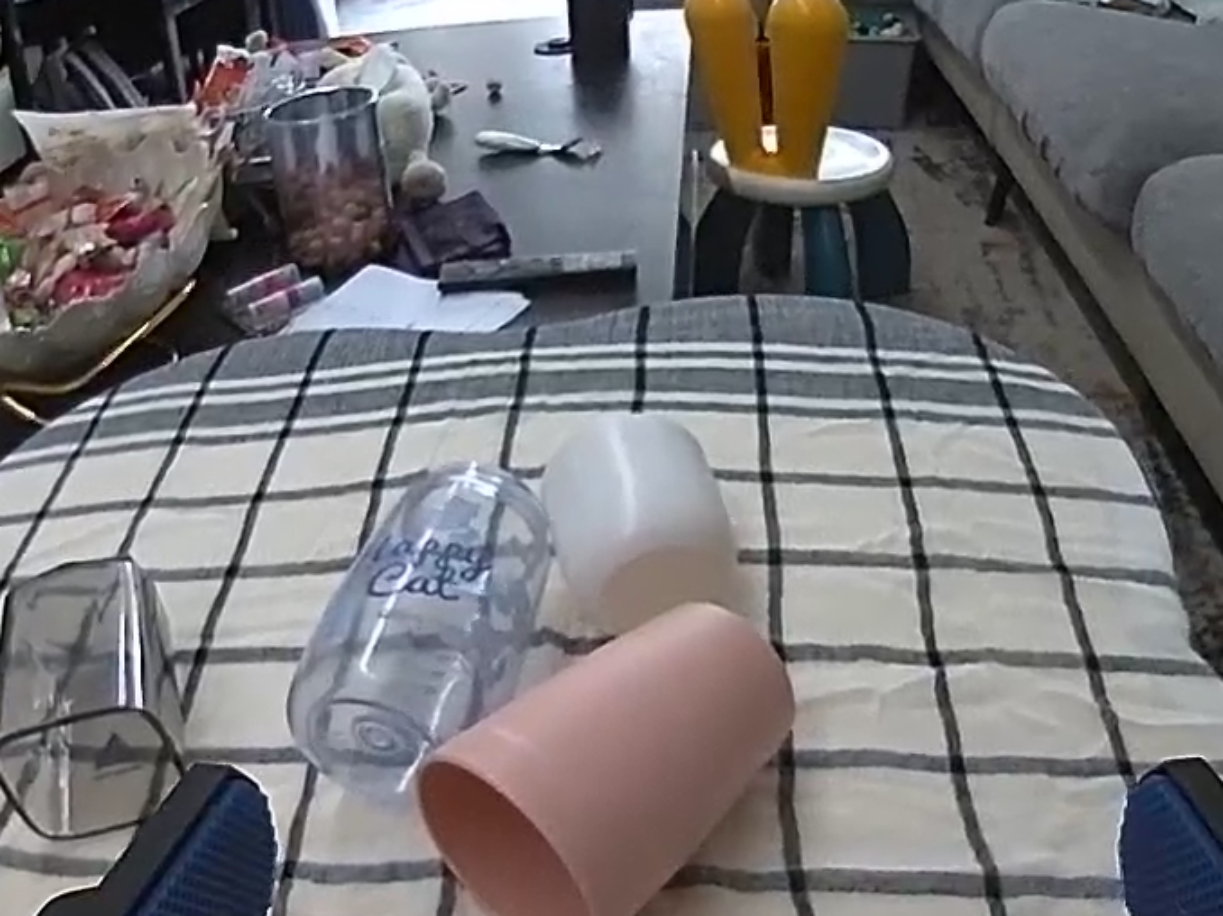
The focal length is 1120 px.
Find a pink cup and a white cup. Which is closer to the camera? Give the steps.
Pink cup: pixel (610, 779), depth ≈ 30.2 cm
White cup: pixel (637, 518), depth ≈ 41.0 cm
Comparison: 30.2 < 41.0
Answer: pink cup
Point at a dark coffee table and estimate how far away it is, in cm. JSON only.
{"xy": [621, 204], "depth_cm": 103.0}
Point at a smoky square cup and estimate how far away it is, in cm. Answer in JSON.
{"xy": [82, 698], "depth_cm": 33.2}
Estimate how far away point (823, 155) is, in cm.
150.9
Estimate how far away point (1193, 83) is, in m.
1.31
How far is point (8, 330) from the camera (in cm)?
67.1
